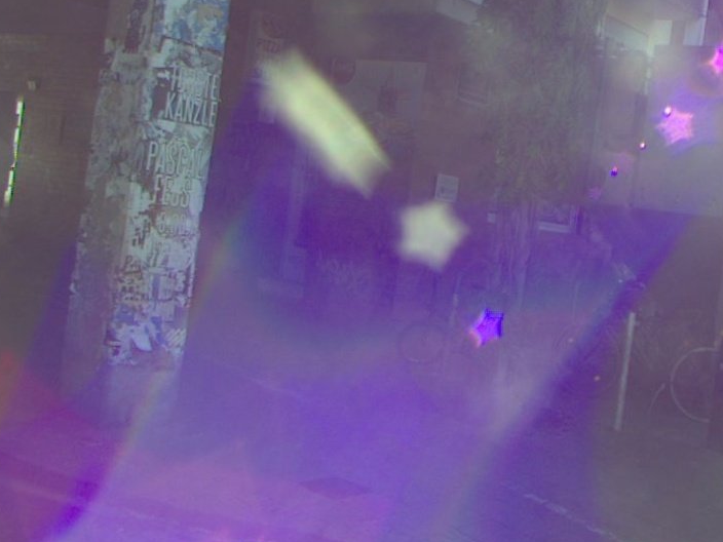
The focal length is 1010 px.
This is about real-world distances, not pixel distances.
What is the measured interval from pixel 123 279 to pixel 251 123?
8.38 meters

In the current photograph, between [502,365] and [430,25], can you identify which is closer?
[502,365]

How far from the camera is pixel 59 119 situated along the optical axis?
57.0 feet

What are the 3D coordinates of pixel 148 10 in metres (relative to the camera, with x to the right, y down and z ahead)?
(-1.18, -1.44, 6.08)

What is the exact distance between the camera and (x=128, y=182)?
6150mm

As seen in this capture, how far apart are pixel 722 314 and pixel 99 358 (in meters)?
5.61

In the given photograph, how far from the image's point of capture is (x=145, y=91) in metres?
6.10

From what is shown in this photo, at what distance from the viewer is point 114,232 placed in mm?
6210

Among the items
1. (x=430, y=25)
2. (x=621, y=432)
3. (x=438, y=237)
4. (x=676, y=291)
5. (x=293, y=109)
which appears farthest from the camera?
(x=293, y=109)

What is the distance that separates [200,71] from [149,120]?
436mm

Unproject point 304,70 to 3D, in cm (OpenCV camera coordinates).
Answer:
(-68, -247, 1323)

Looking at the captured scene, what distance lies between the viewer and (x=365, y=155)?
12.4m

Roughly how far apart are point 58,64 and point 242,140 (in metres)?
4.74

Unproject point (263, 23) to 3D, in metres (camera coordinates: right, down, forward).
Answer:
(-1.19, -3.05, 13.30)

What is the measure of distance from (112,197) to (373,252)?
6214mm

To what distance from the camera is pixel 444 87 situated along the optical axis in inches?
474

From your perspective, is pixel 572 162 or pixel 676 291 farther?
pixel 676 291

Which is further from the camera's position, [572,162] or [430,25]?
[430,25]

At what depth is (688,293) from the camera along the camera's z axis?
1055 centimetres

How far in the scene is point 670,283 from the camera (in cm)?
1058

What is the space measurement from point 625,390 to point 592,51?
262 cm

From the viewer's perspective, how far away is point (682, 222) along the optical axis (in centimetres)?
911

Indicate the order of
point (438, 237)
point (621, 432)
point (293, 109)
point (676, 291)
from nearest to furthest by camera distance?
point (621, 432) < point (676, 291) < point (438, 237) < point (293, 109)
